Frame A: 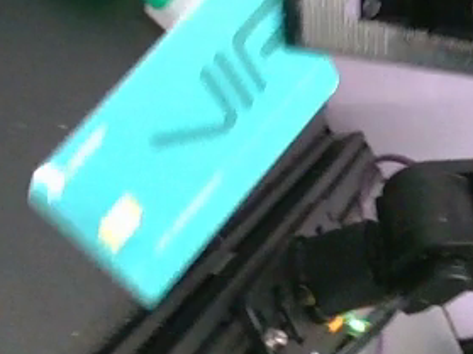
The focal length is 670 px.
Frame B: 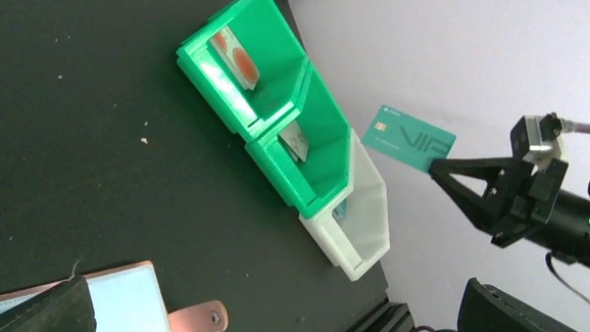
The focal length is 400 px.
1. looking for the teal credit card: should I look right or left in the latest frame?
right
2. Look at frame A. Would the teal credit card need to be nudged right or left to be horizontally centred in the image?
right
